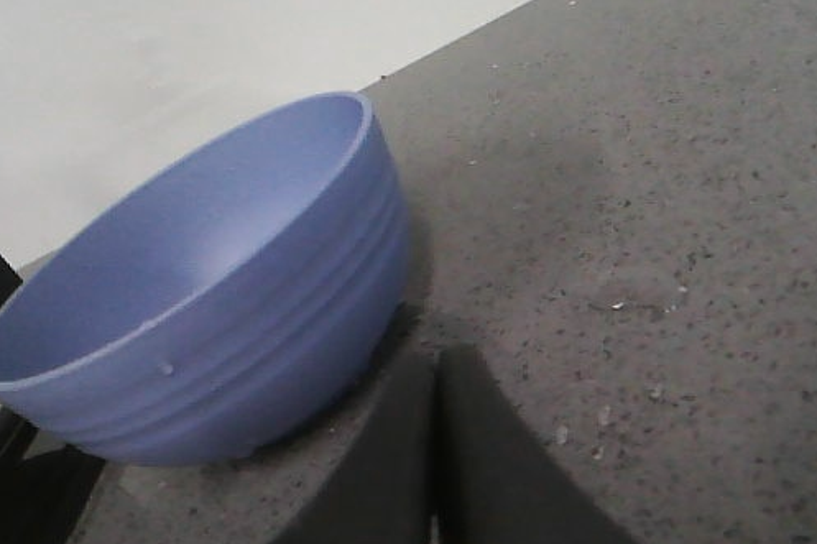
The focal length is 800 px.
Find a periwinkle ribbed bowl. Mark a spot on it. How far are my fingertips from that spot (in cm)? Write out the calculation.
Where the fingertips would meet: at (445, 408), depth ≈ 11.7 cm
Periwinkle ribbed bowl: at (196, 296), depth ≈ 19.7 cm
Forward = object depth - fingertip depth = 19.7 - 11.7 = 8.0 cm
Right of the fingertips ≈ -6.0 cm
Down from the fingertips ≈ -0.6 cm
Distance = sqrt(forward^2 + right^2 + down^2) = sqrt(8.0^2 + (-6.0)^2 + (-0.6)^2) = 10.0 cm
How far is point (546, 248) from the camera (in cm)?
27.7
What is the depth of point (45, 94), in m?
0.582
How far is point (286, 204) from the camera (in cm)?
33.0
